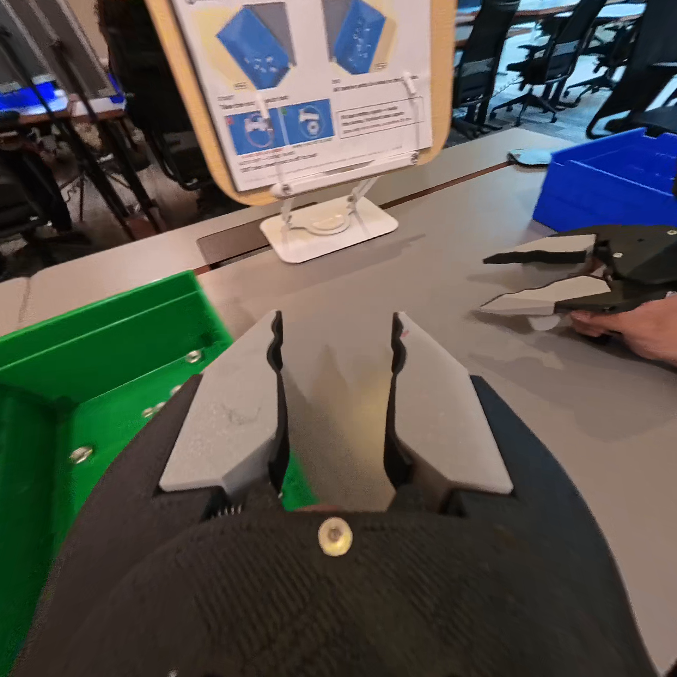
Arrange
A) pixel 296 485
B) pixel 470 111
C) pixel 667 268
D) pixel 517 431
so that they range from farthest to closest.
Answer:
pixel 470 111
pixel 667 268
pixel 296 485
pixel 517 431

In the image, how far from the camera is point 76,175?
8.918 ft

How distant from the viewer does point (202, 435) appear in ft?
0.236

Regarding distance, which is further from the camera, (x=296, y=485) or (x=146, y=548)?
(x=296, y=485)

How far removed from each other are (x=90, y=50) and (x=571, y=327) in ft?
5.680

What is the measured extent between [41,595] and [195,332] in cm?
24.1

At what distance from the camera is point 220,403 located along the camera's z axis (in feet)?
0.265

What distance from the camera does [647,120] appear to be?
4.987 feet

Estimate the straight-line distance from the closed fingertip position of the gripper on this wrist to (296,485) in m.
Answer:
0.106

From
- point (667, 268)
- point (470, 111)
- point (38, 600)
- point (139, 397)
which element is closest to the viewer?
point (38, 600)

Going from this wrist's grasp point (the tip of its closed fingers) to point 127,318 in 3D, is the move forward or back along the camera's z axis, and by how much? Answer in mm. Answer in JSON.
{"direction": "forward", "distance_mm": 139}

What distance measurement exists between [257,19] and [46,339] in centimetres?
37.3

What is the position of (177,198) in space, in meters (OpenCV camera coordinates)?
(-1.380, -1.196, 2.430)

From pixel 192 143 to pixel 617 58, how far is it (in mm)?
4763

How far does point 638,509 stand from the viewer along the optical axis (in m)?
0.228

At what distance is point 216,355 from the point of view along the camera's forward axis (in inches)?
13.85

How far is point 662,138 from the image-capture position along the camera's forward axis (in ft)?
1.521

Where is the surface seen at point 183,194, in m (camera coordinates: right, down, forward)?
(-1.348, -1.250, 2.471)

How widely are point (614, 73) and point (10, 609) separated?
18.883 ft

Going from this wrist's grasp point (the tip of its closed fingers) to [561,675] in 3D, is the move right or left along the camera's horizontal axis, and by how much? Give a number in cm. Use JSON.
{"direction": "right", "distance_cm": 2.9}

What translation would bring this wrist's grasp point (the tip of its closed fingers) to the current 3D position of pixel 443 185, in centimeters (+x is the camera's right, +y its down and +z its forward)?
(22.9, -31.8, 46.7)

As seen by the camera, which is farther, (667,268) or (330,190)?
(330,190)

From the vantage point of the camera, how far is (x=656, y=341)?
0.866 feet

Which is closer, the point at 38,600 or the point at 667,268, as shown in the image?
the point at 38,600

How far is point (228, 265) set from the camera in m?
0.476

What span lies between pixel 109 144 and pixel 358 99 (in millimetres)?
1452

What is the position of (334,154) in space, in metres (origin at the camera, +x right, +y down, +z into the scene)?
(-0.005, -0.238, 0.368)
